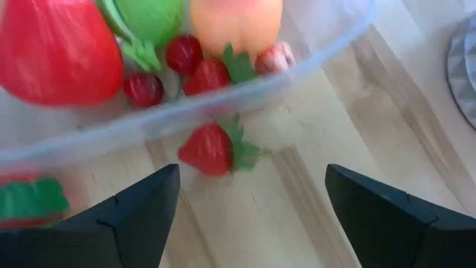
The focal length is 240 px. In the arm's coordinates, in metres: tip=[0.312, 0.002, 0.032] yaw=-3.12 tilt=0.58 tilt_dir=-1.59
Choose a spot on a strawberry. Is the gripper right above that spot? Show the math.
Strawberry: at (212, 150)
Going straight down, the gripper lands at: (251, 178)
Error right in the image ≈ -0.024 m
Error up in the image ≈ 0.014 m
Image right, in the arm's axes = (cos(yaw), sin(yaw)) = (cos(-3.12), sin(-3.12)) = (-1.000, -0.022)
Image up, in the arm's axes = (-sin(yaw), cos(yaw)) = (0.022, -1.000)
Move = error right · image right + error up · image up = -0.024 · (-1.000, -0.022) + 0.014 · (0.022, -1.000) = (0.024, -0.013) m
Goal = tip + move = (0.312, 0.002) + (0.024, -0.013) = (0.336, -0.011) m
Length of the move = √(0.024² + (-0.013)²) = 0.027 m
Lined up (within 0.02 m)? 0.027 ≥ 0.02, so no
